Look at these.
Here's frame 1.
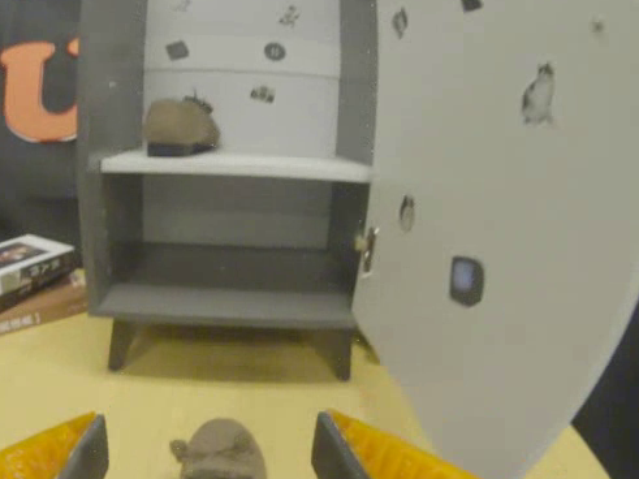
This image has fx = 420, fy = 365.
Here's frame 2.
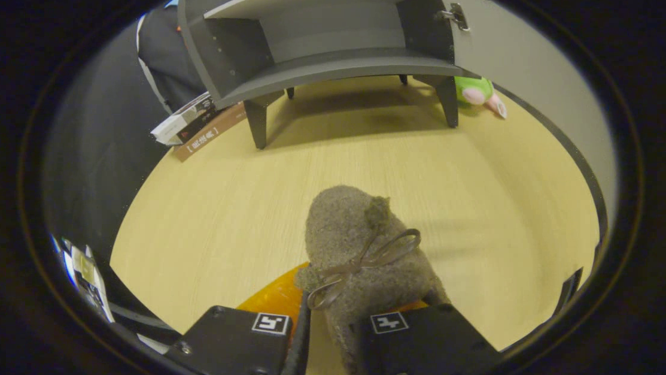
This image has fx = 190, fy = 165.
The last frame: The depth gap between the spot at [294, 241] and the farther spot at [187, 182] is 5.2 in.
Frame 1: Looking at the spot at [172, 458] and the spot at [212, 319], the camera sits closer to the spot at [172, 458].
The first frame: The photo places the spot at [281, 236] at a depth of 31.5 in.
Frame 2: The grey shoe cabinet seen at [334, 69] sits 8.4 in from the camera.
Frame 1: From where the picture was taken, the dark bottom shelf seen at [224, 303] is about 22.0 in away.
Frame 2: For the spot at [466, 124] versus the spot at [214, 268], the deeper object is the spot at [466, 124].
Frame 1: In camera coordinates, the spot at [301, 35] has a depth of 26.8 in.
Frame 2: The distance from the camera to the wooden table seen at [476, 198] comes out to 7.2 in.
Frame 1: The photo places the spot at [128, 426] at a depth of 16.5 in.
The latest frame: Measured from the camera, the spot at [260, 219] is 8.6 in away.
